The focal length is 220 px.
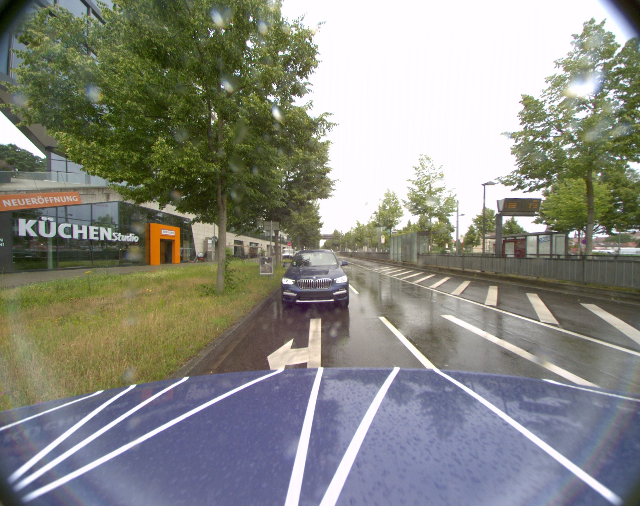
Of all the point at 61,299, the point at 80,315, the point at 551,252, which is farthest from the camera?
the point at 551,252

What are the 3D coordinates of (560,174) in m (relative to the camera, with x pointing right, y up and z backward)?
(8.35, 2.83, -7.86)

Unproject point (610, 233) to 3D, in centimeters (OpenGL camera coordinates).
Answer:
(3501, 269, -2718)

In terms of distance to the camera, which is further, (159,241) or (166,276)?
(159,241)

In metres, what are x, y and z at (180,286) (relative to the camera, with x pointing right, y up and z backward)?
(-5.63, -1.24, -9.01)

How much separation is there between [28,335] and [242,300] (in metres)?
3.79

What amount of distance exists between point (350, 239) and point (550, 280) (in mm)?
49381

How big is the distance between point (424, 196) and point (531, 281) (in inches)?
363

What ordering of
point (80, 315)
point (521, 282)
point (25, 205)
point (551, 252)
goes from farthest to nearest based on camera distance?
1. point (551, 252)
2. point (25, 205)
3. point (521, 282)
4. point (80, 315)

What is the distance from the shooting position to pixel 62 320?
4.69 m

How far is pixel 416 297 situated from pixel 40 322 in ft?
31.6

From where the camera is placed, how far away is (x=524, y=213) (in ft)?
33.4

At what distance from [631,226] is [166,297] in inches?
1599

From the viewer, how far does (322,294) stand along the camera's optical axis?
5.69m

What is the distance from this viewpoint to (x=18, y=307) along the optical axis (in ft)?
17.5

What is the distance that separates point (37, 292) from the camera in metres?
6.84

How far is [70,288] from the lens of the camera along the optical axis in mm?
7634

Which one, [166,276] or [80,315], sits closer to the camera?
[80,315]

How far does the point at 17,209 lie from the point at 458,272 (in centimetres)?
2468

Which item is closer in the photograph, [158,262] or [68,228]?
[68,228]

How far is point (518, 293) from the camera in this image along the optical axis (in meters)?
8.25

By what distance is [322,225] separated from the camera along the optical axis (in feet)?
119

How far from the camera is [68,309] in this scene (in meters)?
5.29
